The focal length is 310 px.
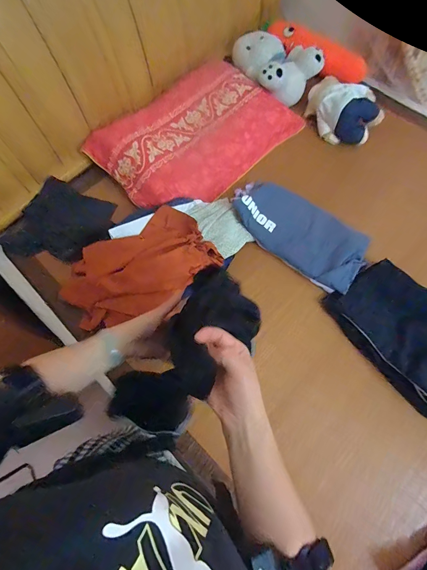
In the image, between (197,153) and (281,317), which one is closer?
(281,317)

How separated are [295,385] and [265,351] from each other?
0.115 meters

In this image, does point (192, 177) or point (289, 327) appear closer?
point (289, 327)

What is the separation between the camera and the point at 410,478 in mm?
708

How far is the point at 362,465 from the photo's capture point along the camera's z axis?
72.6cm

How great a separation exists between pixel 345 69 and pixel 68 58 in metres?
0.987

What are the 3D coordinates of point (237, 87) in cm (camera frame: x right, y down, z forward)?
(8.0, -67.2, 105.4)

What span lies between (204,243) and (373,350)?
0.518 metres

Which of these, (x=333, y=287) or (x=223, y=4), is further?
(x=223, y=4)

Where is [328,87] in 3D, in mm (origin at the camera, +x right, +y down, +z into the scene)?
(394, -681, 1063)

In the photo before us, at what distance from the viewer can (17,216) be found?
0.942 m

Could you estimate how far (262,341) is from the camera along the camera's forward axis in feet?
2.746

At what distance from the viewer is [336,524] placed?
698 mm

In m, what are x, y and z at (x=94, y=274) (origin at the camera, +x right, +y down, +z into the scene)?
(-0.316, -0.028, 0.816)

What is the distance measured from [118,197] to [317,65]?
2.689 ft

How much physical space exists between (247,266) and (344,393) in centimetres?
42.5

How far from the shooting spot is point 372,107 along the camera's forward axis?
102.1 centimetres

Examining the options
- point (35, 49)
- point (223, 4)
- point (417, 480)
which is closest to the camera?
point (417, 480)

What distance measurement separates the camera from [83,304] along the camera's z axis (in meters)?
0.793

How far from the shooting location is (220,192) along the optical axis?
1.001m

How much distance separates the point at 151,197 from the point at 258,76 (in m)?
0.581

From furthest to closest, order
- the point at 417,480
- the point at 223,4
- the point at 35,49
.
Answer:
the point at 223,4
the point at 35,49
the point at 417,480

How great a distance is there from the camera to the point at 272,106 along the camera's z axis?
3.378 feet
